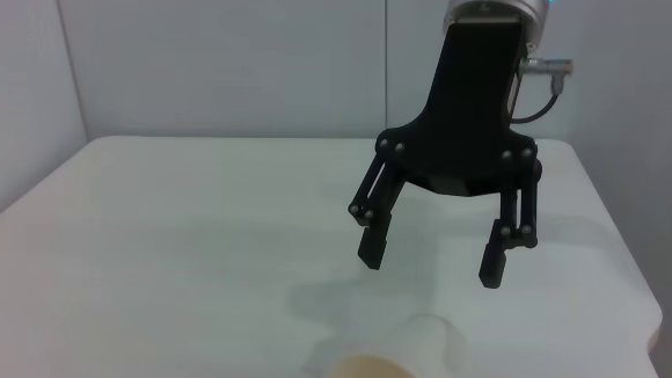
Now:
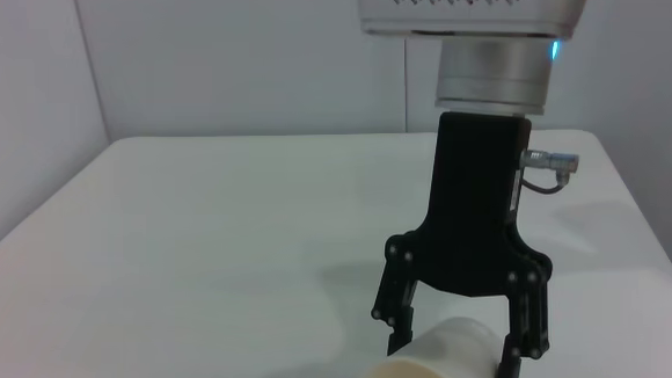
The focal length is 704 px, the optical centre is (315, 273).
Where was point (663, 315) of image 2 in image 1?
[629, 322]
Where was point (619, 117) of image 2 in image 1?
[595, 132]
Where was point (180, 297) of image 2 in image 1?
[151, 291]
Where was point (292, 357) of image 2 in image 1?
[261, 353]
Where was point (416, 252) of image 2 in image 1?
moved
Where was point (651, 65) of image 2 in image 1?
[627, 81]
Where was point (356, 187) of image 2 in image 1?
[334, 190]
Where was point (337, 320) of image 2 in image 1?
[308, 318]
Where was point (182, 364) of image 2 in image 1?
[150, 357]
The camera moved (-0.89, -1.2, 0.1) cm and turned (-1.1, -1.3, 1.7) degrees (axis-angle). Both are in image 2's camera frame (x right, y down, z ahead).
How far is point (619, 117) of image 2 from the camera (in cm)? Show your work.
Same point in image 1: (595, 132)
Lens distortion: small
Without the rotation = (595, 132) rotated by (1.1, 1.3, -1.7) degrees = (610, 108)
Shift in x = 610 − 619 = -9 px, too small to triangulate
Depth ≈ 82.4 cm
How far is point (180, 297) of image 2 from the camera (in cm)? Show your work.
Same point in image 1: (151, 291)
Lens distortion: small
Without the rotation = (151, 291) rotated by (1.1, 1.3, -1.7) degrees = (168, 282)
Shift in y = 282 − 297 = -15 px
Pixels from centre = 282 − 273 = 9 px
Depth = (focal length × move down − pixels from centre × move ahead) / shift = (704 × (-1.2) − 9 × 0.1) / (-15) = (-844.8 − 0.9) / (-15) = -845.7 / (-15) = 56.4 cm
